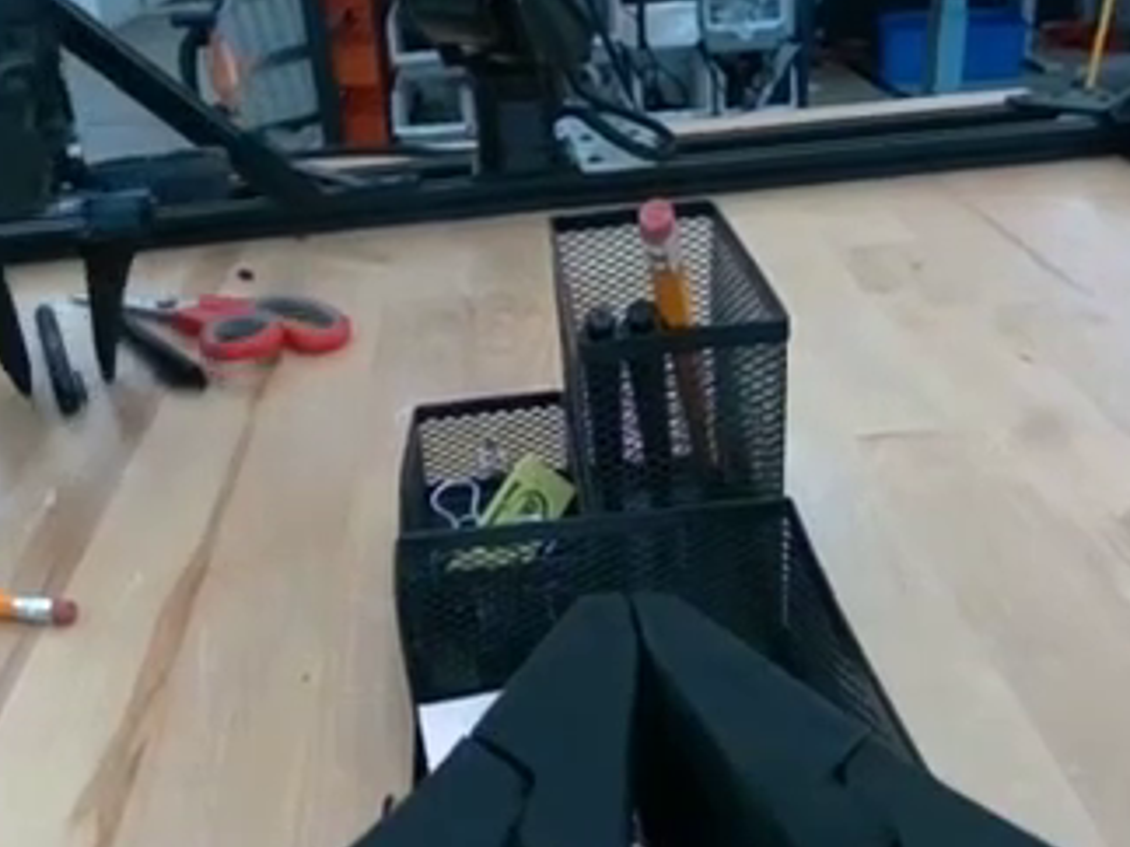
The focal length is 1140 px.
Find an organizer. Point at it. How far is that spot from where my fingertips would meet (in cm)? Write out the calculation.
Where the fingertips would meet: at (621, 635), depth ≈ 10.9 cm
Organizer: at (711, 365), depth ≈ 27.3 cm
Ahead = object depth - fingertip depth = 27.3 - 10.9 = 16.4 cm
Right of the fingertips ≈ 3.8 cm
Down from the fingertips ≈ -3.7 cm
Straight-line distance = √(ahead² + right² + down²) = √(16.4² + 3.8² + (-3.7)²) = 17.2 cm
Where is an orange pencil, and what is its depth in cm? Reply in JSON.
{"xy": [29, 610], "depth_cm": 35.8}
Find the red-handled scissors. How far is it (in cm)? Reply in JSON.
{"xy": [246, 330], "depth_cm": 53.6}
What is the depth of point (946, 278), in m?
0.53
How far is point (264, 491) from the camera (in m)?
0.42
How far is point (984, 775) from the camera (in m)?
0.27
